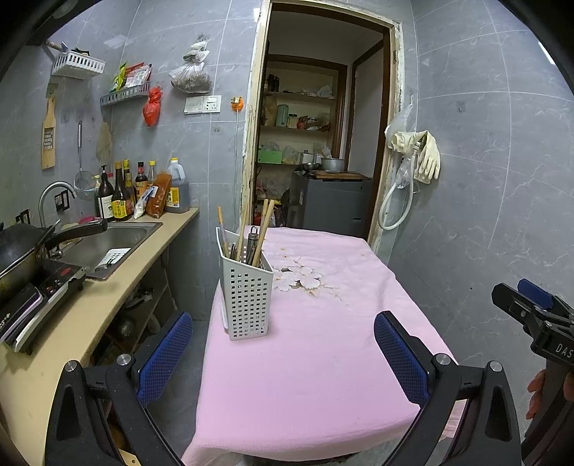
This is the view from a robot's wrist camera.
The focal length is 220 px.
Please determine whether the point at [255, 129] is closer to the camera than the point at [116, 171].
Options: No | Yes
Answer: No
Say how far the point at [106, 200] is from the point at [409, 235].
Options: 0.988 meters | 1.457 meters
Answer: 1.457 meters
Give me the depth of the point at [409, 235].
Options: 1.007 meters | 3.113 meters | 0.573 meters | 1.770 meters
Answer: 1.007 meters
